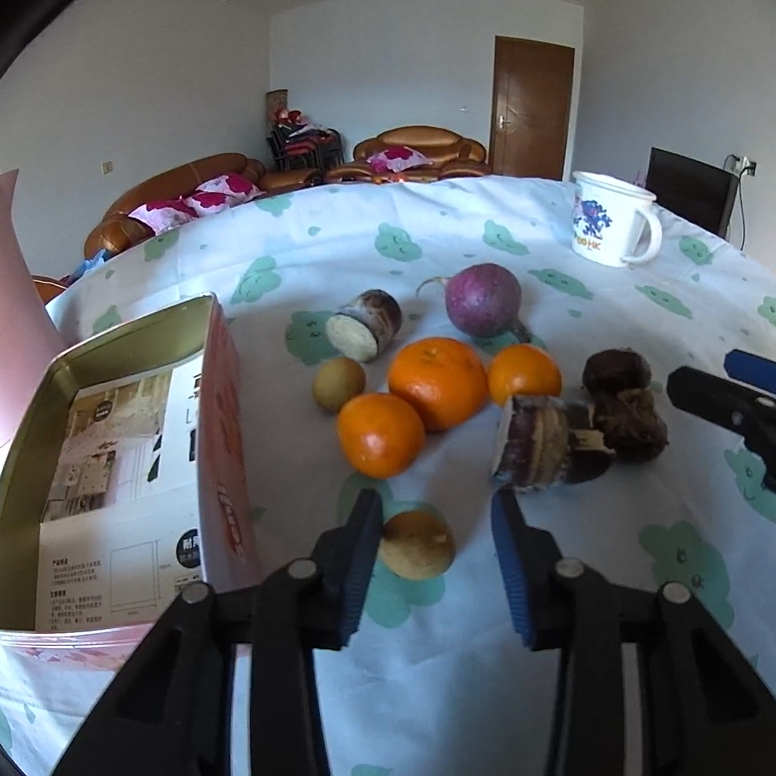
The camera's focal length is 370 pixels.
Q: Depth-wise, which is further back, the small brown round fruit or the purple round root?
A. the purple round root
B. the small brown round fruit
A: A
Q: Please work out how wide the purple round root is.
A. 2.6 centimeters
B. 4.8 centimeters
C. 1.5 centimeters
D. 8.6 centimeters
A: B
